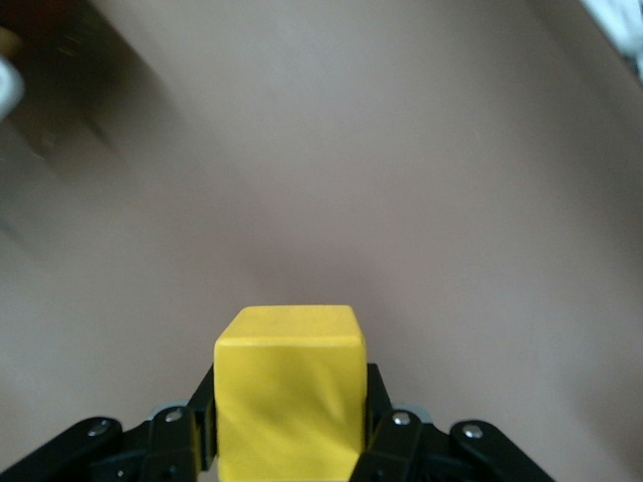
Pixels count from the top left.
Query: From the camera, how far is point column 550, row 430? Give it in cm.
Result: Roughly 47.0 cm from the viewpoint.
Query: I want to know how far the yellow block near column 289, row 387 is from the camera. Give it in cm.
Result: It's 13.2 cm away.
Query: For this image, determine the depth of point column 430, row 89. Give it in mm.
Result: About 425 mm.
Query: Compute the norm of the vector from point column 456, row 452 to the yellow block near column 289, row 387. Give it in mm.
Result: Around 56 mm, point to point.
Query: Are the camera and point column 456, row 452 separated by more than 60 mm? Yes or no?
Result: Yes
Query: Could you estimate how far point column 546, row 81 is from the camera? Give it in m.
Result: Depth: 0.417 m.
